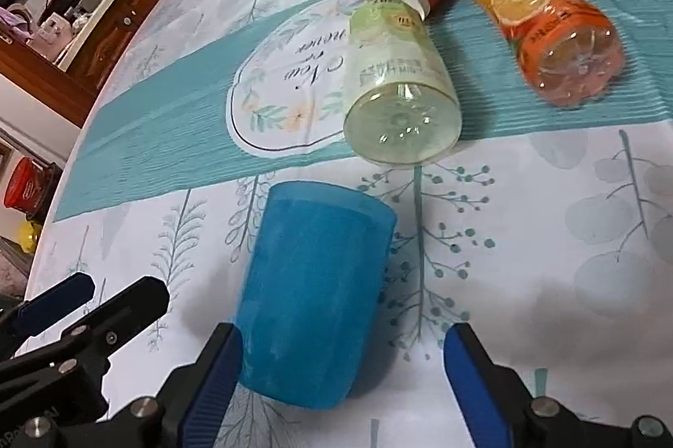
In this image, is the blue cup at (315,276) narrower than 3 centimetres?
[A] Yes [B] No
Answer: B
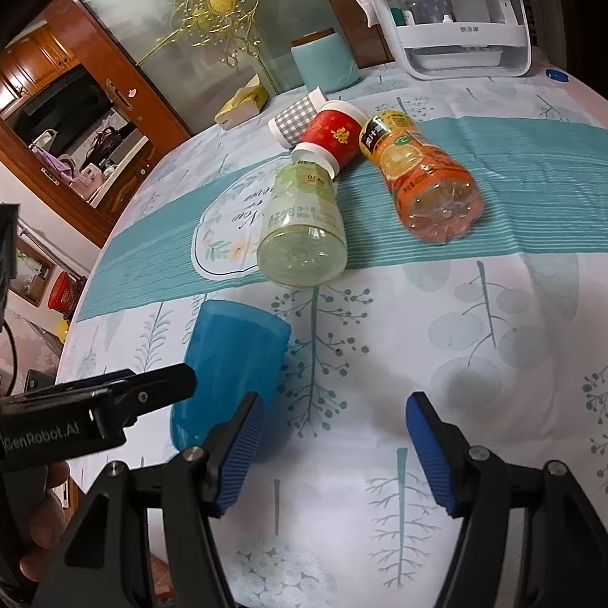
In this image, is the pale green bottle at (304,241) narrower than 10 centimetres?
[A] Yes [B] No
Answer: A
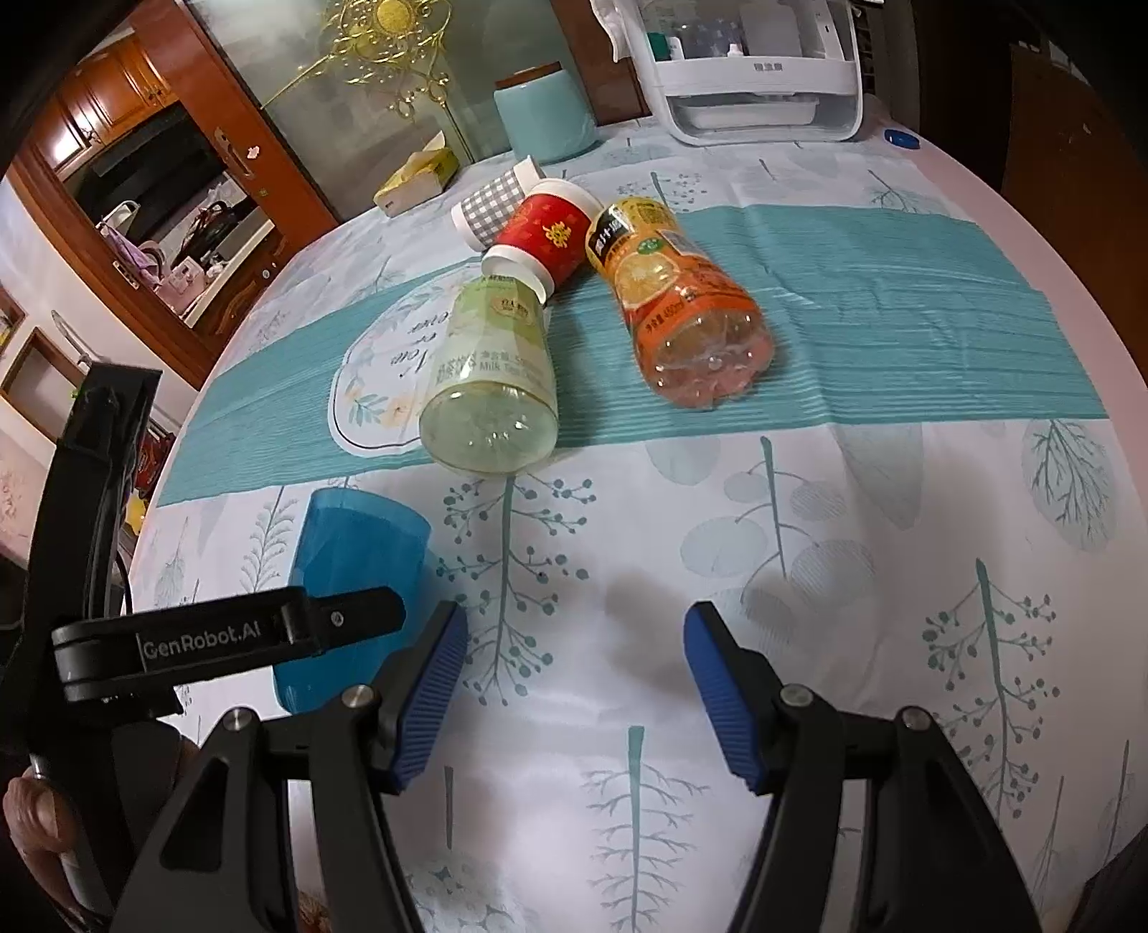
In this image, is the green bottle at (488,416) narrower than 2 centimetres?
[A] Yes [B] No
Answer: B
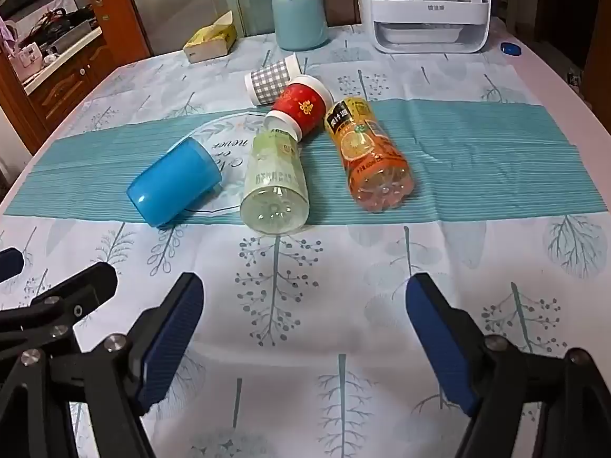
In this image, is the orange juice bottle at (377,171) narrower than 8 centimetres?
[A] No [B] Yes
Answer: B
